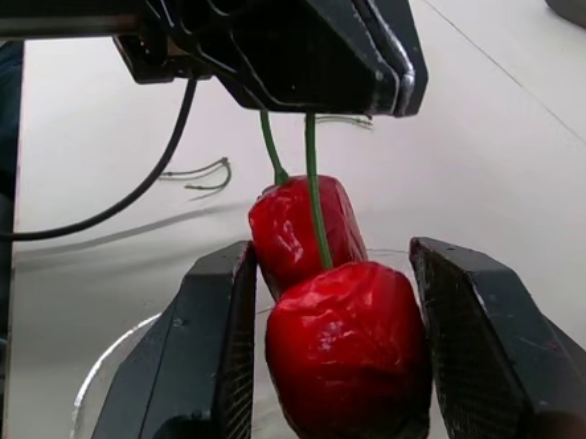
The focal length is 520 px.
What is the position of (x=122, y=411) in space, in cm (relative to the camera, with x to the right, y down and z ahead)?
(-2.0, 2.2, 6.0)

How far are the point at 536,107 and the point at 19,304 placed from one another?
1.236 feet

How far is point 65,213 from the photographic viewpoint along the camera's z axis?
329mm

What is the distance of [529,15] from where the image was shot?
489 mm

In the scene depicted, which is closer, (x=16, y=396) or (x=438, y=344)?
(x=438, y=344)

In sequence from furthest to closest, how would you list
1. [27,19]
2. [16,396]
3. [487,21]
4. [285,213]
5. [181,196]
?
[487,21]
[181,196]
[16,396]
[27,19]
[285,213]

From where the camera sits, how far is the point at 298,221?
0.304 feet

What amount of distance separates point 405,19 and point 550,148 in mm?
332

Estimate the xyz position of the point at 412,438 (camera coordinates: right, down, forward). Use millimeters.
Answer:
(18, 34, 80)

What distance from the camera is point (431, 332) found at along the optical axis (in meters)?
0.092

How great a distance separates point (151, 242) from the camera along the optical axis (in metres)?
0.310

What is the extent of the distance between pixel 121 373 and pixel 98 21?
0.097 metres

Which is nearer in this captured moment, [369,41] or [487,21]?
[369,41]

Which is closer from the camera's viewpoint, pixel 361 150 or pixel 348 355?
pixel 348 355

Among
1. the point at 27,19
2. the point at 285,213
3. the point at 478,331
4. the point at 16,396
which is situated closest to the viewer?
the point at 478,331

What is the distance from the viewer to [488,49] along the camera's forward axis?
1.475 feet

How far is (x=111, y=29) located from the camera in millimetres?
132

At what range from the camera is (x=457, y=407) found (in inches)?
3.06

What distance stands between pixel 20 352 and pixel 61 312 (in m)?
0.028

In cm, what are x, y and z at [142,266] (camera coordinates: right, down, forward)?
(-8.7, 2.7, 29.9)

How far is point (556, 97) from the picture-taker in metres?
0.400

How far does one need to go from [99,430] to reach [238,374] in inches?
0.75

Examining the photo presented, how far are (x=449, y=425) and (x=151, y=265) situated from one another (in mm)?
241
